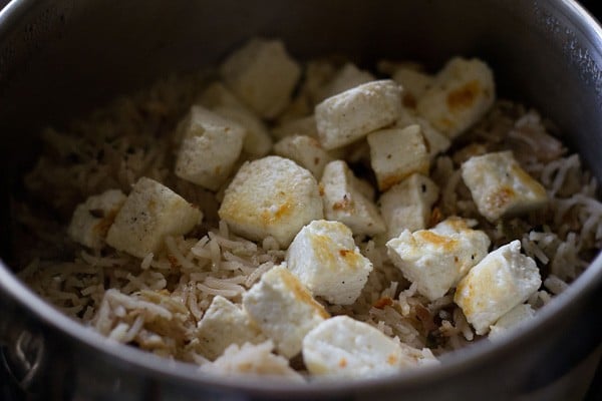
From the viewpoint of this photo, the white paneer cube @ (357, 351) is twelve inches away.
